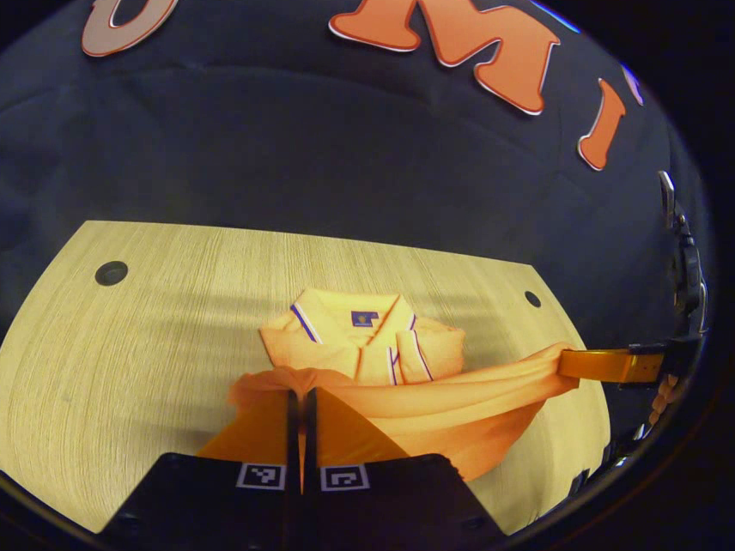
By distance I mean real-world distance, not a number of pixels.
Distance (the spot at pixel [124, 149], the spot at pixel [465, 101]) - 0.54 m
the wooden table near [139, 346] depth - 0.23 m
the spot at pixel [472, 352] depth from viewpoint - 0.40 m
camera-to-spot at pixel [318, 250] distance - 0.49 m
the orange polo shirt near [372, 346] distance from lens - 0.35 m
the spot at pixel [465, 101] depth (from camera) - 0.30 m
Distance (the wooden table near [139, 346], the orange polo shirt near [372, 346]) - 0.29 m
sensor-to-spot at pixel [192, 394] distance - 0.22 m
